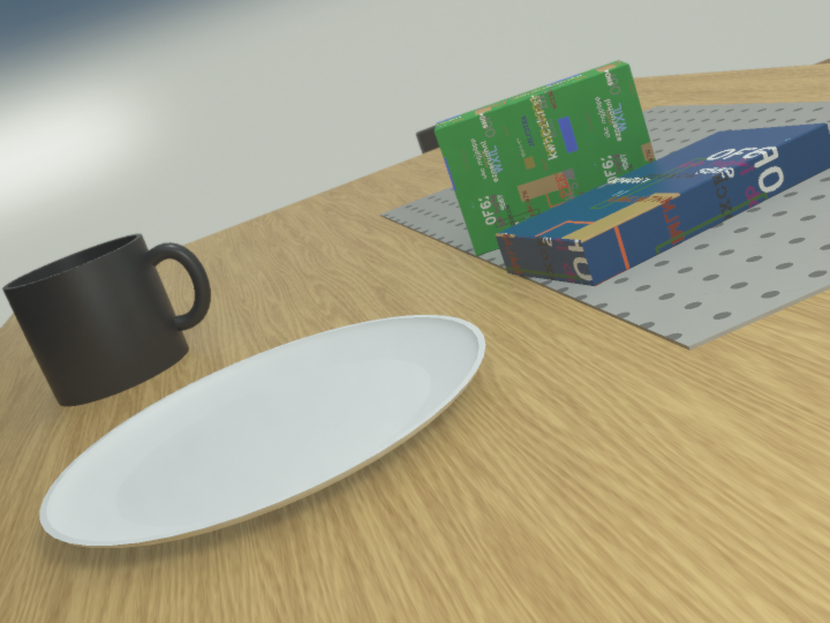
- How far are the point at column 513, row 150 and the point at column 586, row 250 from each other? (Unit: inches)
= 5
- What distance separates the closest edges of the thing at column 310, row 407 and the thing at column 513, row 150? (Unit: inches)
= 5
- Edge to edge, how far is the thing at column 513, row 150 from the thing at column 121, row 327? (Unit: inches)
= 6
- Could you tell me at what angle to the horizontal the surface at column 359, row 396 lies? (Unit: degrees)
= 0
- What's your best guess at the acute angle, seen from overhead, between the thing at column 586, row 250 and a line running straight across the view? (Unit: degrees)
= 26
